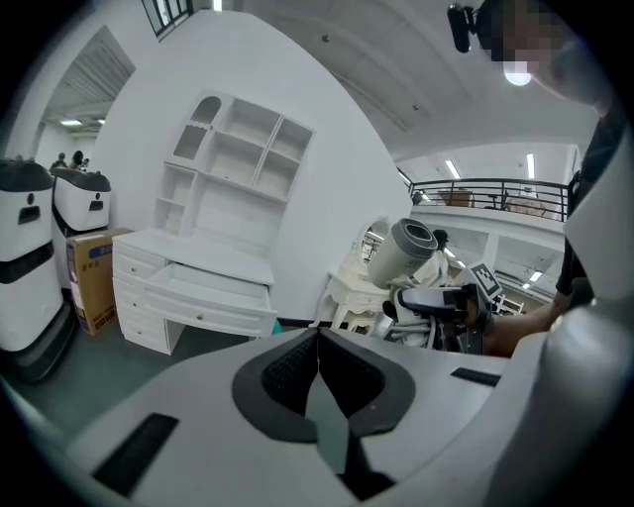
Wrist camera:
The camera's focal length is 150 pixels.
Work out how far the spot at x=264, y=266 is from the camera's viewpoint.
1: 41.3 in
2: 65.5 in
1: 41.3 in
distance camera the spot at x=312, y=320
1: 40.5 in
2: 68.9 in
2: 68.9 in
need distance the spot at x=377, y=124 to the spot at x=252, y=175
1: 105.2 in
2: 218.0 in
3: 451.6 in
2: 218.0 in
